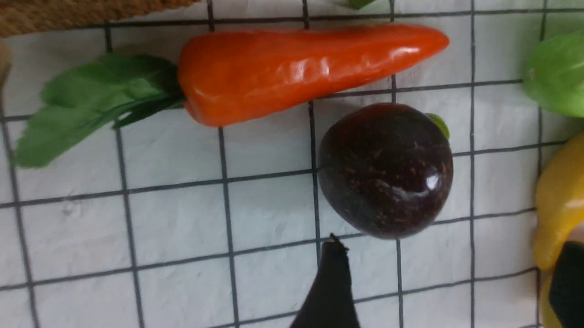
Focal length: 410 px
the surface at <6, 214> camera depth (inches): 8
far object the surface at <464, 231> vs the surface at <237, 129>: surface at <464, 231>
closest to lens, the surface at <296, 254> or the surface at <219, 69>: surface at <219, 69>
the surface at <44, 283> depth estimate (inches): 8
